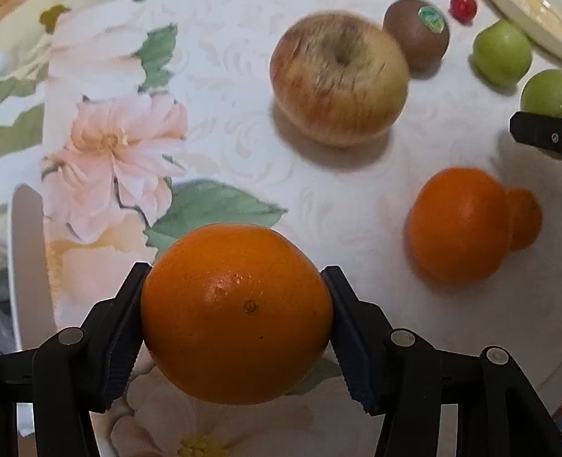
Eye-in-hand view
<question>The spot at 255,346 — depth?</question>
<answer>Close to 0.082 metres.</answer>
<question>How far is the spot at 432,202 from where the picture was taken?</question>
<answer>Its depth is about 0.148 metres.</answer>
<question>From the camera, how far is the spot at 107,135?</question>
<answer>The depth is 0.177 metres.</answer>
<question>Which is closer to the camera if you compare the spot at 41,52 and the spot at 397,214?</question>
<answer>The spot at 397,214 is nearer.</answer>
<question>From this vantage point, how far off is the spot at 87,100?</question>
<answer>I'd say 0.184 metres.</answer>
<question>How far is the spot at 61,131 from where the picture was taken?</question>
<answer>Somewhere near 0.173 metres.</answer>
